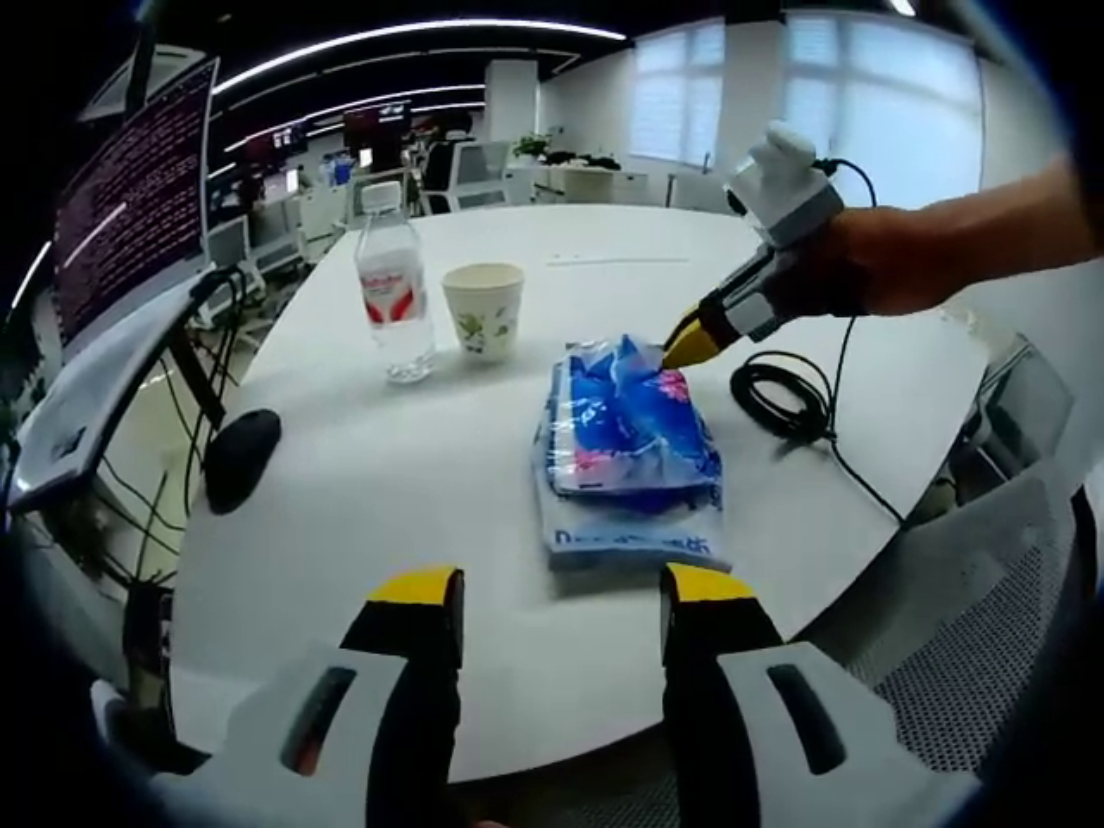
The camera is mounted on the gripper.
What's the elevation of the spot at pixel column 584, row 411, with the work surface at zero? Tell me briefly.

Its height is 0.026 m.

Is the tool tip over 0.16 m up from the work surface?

no

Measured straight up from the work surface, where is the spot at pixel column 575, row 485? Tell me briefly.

It's 0.023 m up.

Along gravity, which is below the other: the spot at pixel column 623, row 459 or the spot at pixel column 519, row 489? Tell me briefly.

It's the spot at pixel column 519, row 489.

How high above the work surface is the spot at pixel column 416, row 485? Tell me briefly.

It's 0.000 m up.

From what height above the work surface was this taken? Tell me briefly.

It's 0.191 m up.

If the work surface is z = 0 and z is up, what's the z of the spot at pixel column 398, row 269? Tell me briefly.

It's 0.106 m up.

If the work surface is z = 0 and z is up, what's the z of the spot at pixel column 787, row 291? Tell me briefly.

It's 0.126 m up.

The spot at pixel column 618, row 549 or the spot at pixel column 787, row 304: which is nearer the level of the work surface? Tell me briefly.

The spot at pixel column 618, row 549 is lower.

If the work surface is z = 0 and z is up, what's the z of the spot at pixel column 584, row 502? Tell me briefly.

Its height is 0.015 m.

